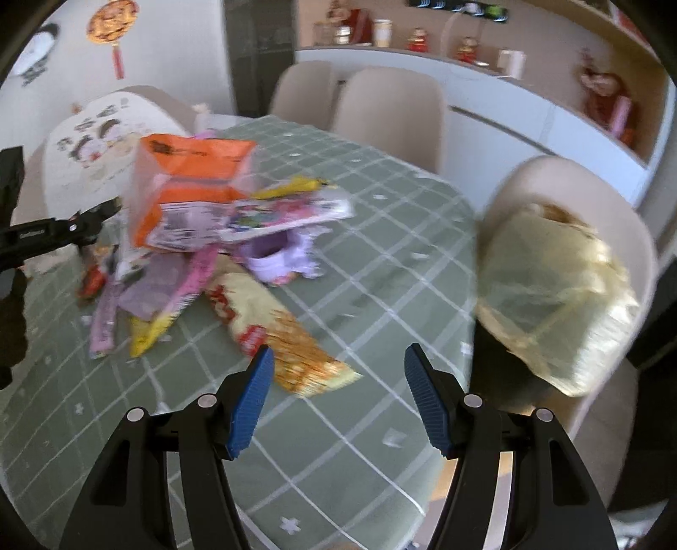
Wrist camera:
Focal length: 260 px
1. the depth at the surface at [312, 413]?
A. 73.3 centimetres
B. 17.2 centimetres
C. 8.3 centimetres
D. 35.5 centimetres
B
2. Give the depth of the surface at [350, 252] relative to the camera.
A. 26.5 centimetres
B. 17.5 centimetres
A
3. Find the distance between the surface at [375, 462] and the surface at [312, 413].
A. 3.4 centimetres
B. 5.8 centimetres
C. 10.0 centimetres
B
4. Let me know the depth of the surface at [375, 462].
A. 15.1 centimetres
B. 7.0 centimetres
A
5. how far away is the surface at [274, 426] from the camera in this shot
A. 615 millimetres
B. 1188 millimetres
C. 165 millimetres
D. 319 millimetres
C
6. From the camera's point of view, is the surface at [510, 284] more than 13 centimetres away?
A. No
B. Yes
B
